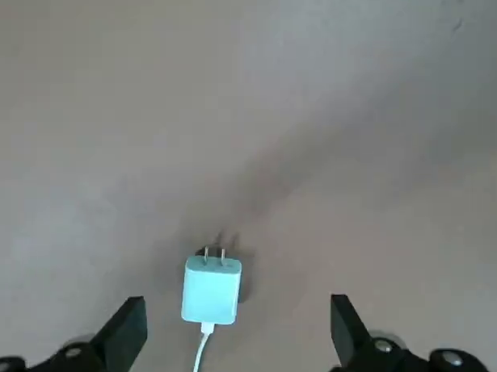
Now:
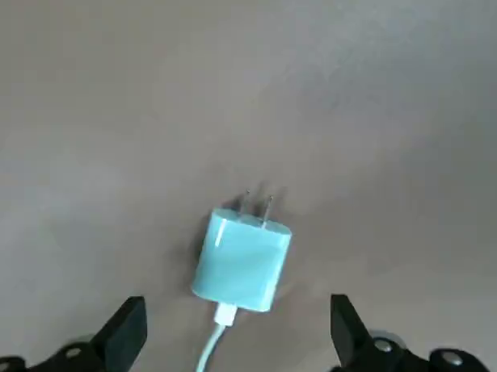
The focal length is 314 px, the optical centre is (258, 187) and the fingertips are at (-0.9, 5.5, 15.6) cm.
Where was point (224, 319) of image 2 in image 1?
[207, 331]
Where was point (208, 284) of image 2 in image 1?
[190, 311]
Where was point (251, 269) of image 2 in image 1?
[218, 298]
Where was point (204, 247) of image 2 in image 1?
[185, 285]
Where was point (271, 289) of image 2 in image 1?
[234, 308]
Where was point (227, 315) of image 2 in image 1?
[208, 329]
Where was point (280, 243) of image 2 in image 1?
[233, 279]
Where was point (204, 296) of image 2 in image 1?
[189, 319]
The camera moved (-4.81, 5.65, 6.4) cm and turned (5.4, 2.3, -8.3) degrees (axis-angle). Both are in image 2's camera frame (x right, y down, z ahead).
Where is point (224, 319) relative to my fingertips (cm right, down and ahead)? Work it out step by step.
Same point in image 1: (207, 331)
Lens distortion: small
Corrected for the turn = (207, 331) rotated by (-5.4, -2.3, 8.3) degrees = (167, 359)
Shift in x = 167 − 224 = -57 px
Pixels from centre = 167 − 258 = -91 px
Depth = (focal length × move right − pixels from centre × move ahead) ÷ shift = (314 × (-4.81) − (-91) × 6.4) ÷ (-57) = (-1510.34 − (-582.4)) ÷ (-57) = -927.94 ÷ (-57) = 16.3 cm
Right of the camera = (x − centre x) × depth ÷ focal length = (224 − 258) × 16.3 ÷ 314 = -1.8 cm
Down from the camera = (y − centre y) × depth ÷ focal length = (319 − 187) × 16.3 ÷ 314 = 6.9 cm
Offset = (right, down, depth) − fingertips = (-1.8, 6.9, 16.3) − (-0.9, 5.5, 15.6) = (-0.9, 1.4, 0.7) cm
Would the fingertips close on that exact spot? maybe
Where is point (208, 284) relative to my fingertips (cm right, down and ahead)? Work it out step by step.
Same point in image 1: (190, 311)
Lens distortion: small
Corrected for the turn = (190, 311) rotated by (-5.4, -2.3, 8.3) degrees = (153, 335)
Shift in x = 153 − 208 = -55 px
Pixels from centre = 153 − 258 = -105 px
Depth = (focal length × move right − pixels from centre × move ahead) ÷ shift = (314 × (-4.81) − (-105) × 6.4) ÷ (-55) = (-1510.34 − (-672)) ÷ (-55) = -838.34 ÷ (-55) = 15.2 cm
Right of the camera = (x − centre x) × depth ÷ focal length = (208 − 258) × 15.2 ÷ 314 = -2.4 cm
Down from the camera = (y − centre y) × depth ÷ focal length = (284 − 187) × 15.2 ÷ 314 = 4.7 cm
Offset = (right, down, depth) − fingertips = (-2.4, 4.7, 15.2) − (-0.9, 5.5, 15.6) = (-1.5, -0.8, -0.4) cm
Would the fingertips close on that exact spot? yes
